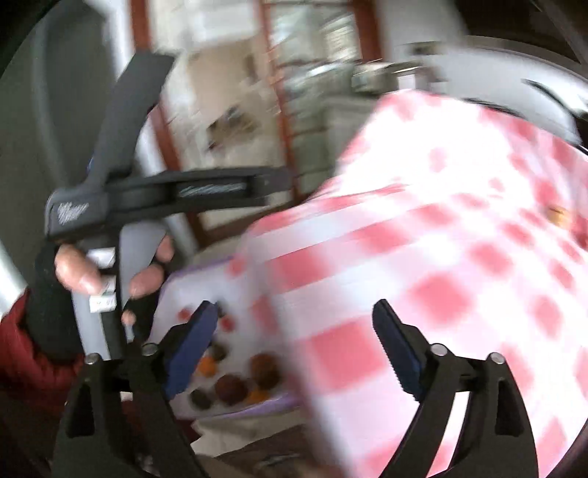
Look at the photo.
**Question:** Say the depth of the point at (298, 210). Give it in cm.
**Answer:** About 36.8 cm.

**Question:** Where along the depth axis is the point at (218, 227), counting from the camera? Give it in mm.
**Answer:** About 1747 mm.

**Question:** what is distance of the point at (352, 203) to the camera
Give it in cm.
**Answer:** About 35.9 cm.

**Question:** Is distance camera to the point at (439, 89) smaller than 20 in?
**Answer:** No.

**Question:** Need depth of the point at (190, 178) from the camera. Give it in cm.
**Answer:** About 10.5 cm.

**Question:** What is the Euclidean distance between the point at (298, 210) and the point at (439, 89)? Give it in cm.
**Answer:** About 106.6 cm.

